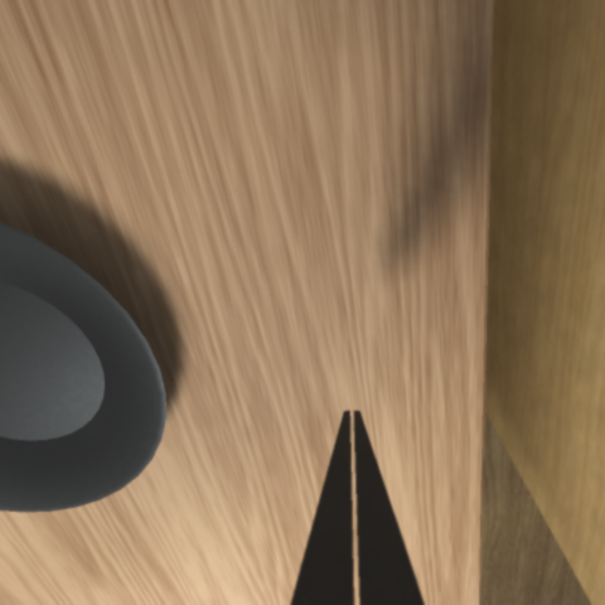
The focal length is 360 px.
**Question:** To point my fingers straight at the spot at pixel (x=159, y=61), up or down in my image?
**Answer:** Up.

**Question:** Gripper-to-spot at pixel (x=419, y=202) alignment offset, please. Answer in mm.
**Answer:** 30 mm right, then 70 mm up.

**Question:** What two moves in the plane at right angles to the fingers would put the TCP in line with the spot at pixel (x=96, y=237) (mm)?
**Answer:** 107 mm left, then 56 mm up.

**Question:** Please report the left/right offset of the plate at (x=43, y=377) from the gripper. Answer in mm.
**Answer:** 147 mm left.

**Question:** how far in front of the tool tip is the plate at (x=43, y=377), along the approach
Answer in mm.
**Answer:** 43 mm.

